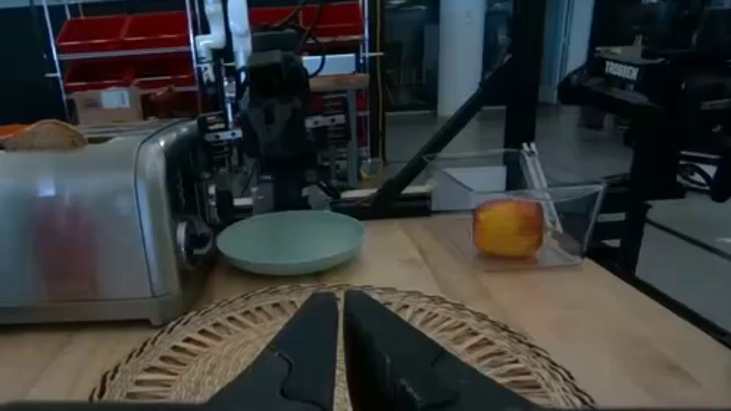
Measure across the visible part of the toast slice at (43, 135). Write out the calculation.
Actual span ≈ 7.5 cm
Endpoints: (13, 135), (83, 135)
Span in pixels = 83 - 13 = 70 px
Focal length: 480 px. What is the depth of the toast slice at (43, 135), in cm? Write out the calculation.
Distance from the camera = focal length × actual span / span in pixels = 480 × 7.5 / 70 = 51.4 cm
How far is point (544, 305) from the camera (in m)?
0.485
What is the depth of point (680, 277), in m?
2.435
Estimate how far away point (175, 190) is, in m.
0.494
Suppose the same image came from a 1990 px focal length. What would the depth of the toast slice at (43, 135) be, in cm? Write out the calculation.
Distance from the camera = focal length × actual span / span in pixels = 1990 × 7.5 / 70 = 213.2 cm
